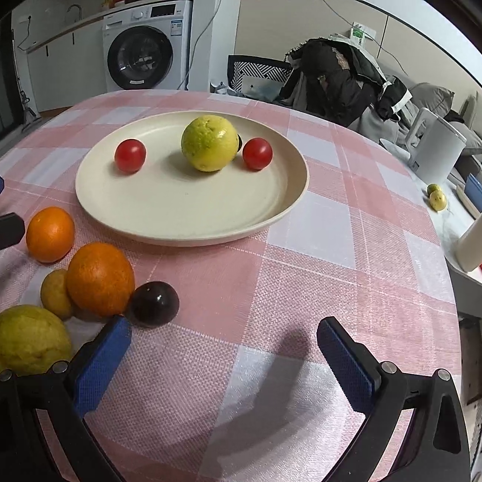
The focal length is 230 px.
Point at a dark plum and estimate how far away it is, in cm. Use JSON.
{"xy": [153, 304], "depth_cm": 10.7}
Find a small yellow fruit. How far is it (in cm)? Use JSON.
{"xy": [55, 293], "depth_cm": 9.8}
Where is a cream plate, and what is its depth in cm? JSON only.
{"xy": [184, 212], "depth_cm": 16.7}
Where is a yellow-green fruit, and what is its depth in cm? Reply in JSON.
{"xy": [209, 142], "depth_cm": 16.2}
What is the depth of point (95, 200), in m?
0.16
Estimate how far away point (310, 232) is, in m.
0.17
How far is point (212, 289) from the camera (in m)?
0.14
